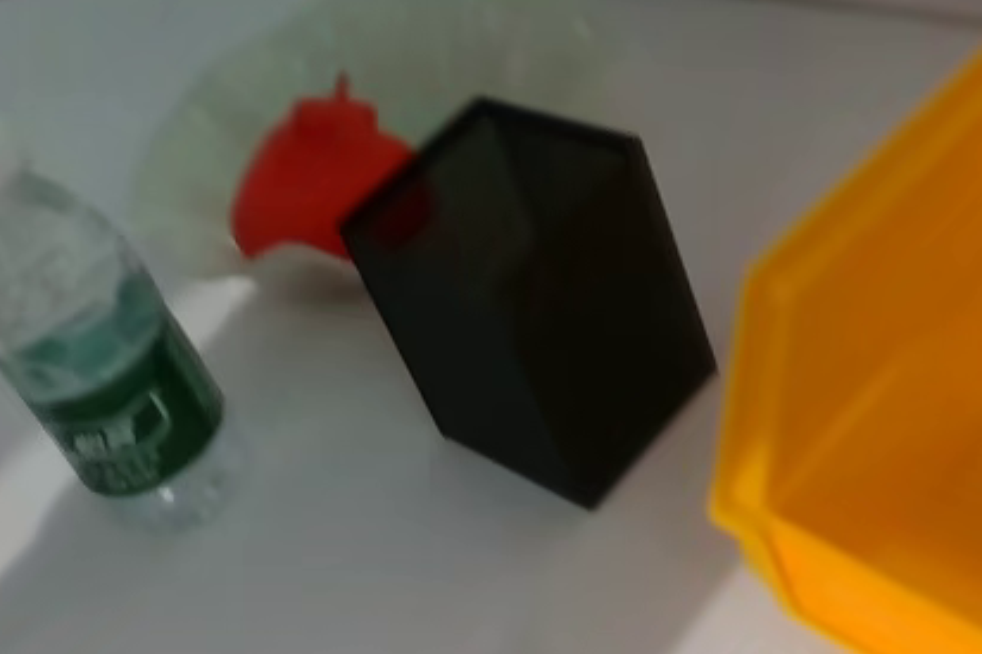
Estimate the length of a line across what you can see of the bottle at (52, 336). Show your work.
Real size ≈ 5.8 cm
Endpoints: (1, 371), (148, 273)
Apparent size = sqrt((148 - 1)^2 + (371 - 273)^2) = 177 px
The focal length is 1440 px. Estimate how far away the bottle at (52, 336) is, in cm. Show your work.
Depth = focal length * real size / apparent size = 1440 * 5.8 / 177 = 47.2 cm
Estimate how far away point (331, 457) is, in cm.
53.0
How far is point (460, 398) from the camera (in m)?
0.48
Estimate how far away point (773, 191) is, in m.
0.56
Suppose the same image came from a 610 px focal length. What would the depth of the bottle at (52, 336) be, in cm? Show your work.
Depth = focal length * real size / apparent size = 610 * 5.8 / 177 = 20.0 cm
